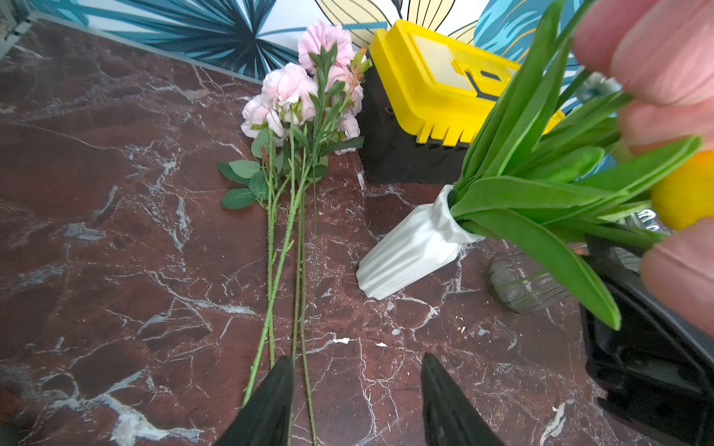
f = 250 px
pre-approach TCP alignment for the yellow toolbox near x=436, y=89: 10cm right and 9cm up
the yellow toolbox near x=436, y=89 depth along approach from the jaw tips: 28cm
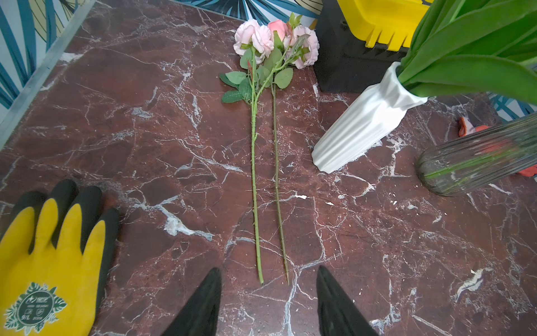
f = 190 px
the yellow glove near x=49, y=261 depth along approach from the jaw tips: 7cm
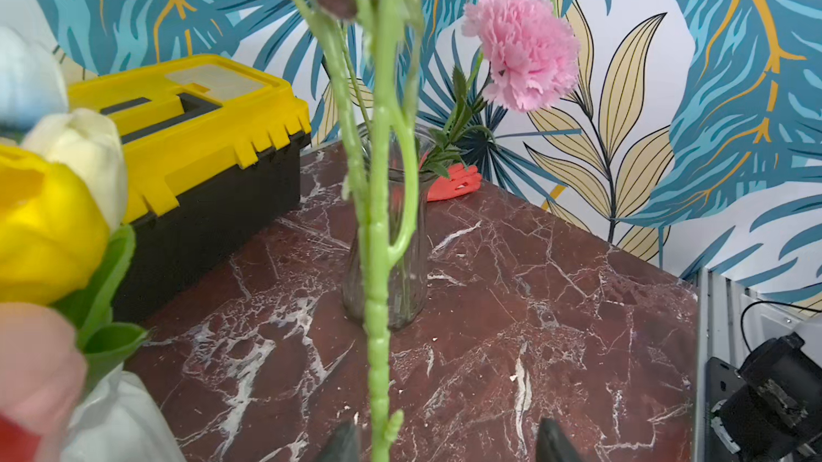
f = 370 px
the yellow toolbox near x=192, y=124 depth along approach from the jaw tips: 31cm
